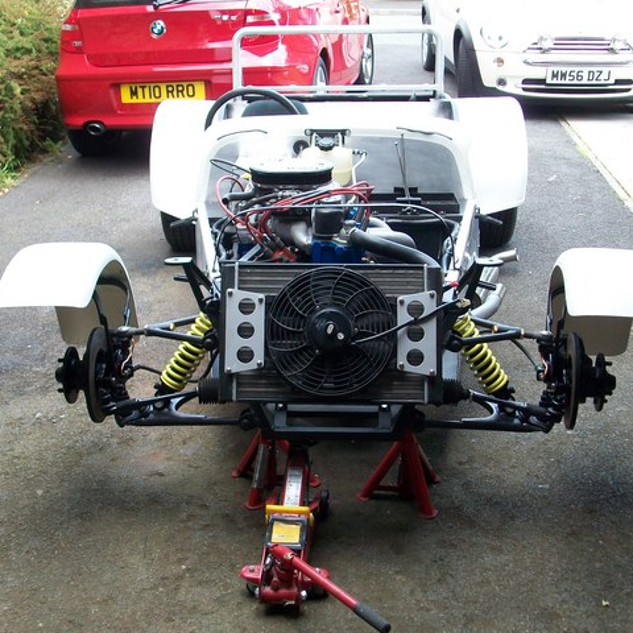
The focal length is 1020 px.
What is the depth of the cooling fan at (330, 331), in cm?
237.0
